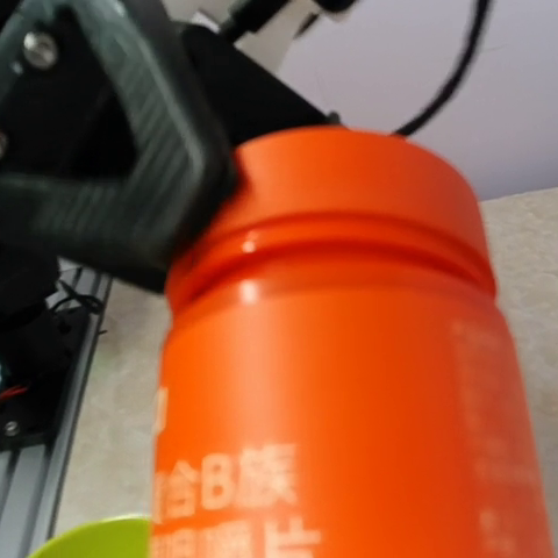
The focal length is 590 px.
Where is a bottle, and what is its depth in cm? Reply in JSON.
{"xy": [342, 406], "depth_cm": 5.7}
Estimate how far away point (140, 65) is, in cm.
8.3
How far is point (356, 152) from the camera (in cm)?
7.5
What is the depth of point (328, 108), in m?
0.681
